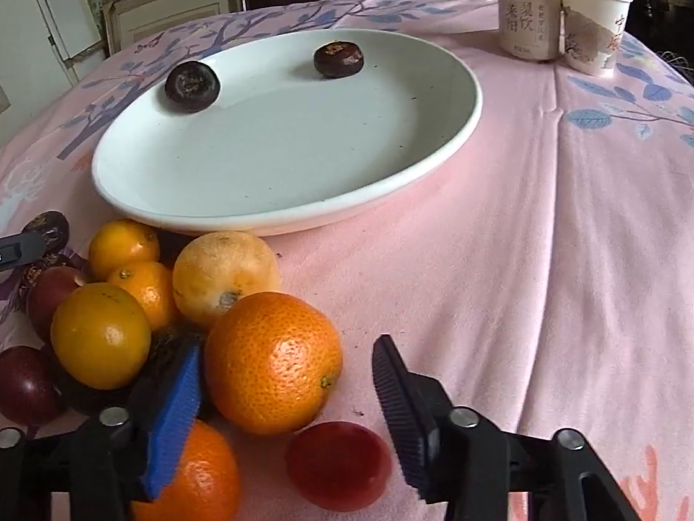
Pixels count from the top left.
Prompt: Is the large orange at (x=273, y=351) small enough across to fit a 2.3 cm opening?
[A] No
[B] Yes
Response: [A]

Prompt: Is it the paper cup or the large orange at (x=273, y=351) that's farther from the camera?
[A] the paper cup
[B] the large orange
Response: [A]

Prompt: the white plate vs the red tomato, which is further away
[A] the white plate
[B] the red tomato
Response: [A]

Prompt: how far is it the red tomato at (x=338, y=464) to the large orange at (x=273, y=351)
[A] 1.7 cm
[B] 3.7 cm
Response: [B]

